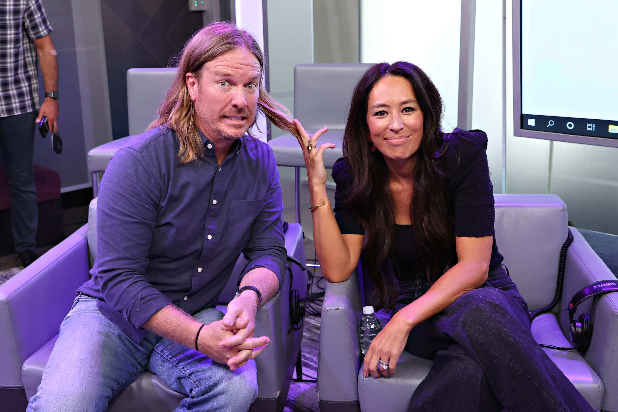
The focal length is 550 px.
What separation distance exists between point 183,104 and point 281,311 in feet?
2.36

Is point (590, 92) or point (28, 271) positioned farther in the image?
point (590, 92)

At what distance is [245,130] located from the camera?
65.0 inches

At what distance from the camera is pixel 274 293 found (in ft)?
5.54

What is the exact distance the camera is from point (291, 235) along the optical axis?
2.08 meters

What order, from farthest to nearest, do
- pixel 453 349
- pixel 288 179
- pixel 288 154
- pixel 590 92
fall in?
pixel 288 179, pixel 288 154, pixel 590 92, pixel 453 349

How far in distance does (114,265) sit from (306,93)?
2046mm

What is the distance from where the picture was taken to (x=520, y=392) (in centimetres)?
142

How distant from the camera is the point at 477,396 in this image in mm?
1471

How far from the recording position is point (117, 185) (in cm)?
155

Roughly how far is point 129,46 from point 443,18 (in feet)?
7.84

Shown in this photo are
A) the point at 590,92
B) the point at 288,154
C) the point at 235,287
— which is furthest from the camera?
the point at 288,154

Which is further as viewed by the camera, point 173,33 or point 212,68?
point 173,33

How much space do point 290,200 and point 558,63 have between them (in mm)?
2290

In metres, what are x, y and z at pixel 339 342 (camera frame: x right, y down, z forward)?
(0.09, 0.40, 1.62)

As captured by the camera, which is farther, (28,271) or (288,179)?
(288,179)

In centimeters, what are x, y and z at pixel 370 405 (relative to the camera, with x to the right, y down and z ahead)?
(18, 58, 161)

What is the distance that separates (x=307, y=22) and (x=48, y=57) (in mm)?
1801

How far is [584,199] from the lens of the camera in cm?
302

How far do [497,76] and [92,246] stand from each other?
242 cm

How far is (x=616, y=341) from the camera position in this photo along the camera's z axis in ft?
4.98

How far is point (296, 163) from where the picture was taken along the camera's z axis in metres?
2.99

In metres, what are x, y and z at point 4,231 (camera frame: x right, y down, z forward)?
(-2.07, 0.17, 3.75)
